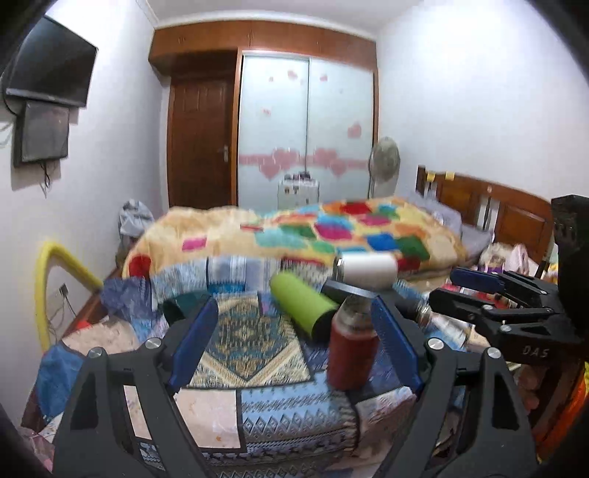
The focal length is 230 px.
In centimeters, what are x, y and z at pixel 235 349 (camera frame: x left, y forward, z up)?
(9.5, 31.8, -17.8)

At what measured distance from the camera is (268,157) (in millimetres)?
2147

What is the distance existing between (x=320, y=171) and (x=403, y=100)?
1.150 meters

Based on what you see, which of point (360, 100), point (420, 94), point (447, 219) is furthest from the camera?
point (360, 100)

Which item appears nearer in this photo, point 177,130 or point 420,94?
point 420,94

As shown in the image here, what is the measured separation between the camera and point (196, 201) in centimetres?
268.1

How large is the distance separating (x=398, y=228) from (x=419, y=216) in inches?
10.13

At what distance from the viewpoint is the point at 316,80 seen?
194.4cm

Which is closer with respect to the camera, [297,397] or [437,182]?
[297,397]

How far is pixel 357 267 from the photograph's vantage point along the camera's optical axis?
18.11 inches

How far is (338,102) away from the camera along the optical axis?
206.2cm

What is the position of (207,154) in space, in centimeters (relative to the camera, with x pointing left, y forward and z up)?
(107.8, 251.5, 101.9)

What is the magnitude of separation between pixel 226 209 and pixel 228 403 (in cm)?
105.6

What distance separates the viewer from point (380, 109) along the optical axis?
2.114m

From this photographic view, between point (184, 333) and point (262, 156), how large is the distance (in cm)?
223.7

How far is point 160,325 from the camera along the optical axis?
0.349 m

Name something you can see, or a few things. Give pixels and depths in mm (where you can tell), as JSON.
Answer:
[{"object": "yellow hoop", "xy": [55, 272]}, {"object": "wooden headboard", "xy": [489, 206]}, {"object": "colourful quilt", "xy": [294, 232], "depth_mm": 881}]

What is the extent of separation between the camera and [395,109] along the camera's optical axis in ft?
6.096
